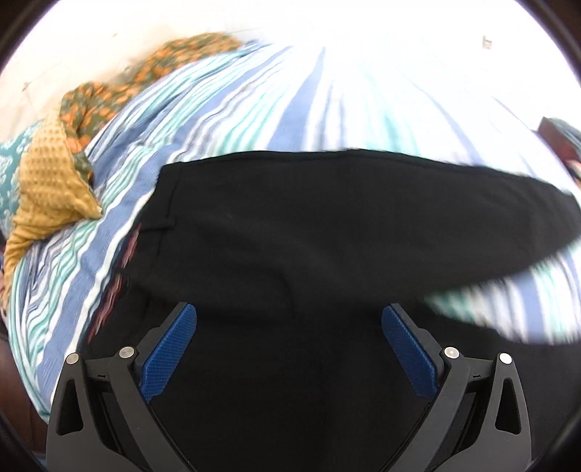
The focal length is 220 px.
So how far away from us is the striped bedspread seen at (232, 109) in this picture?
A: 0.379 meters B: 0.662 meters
A

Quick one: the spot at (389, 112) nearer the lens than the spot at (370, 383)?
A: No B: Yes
A

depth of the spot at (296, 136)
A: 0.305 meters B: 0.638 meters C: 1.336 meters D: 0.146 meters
A

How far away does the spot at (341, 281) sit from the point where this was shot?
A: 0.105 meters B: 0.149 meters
B

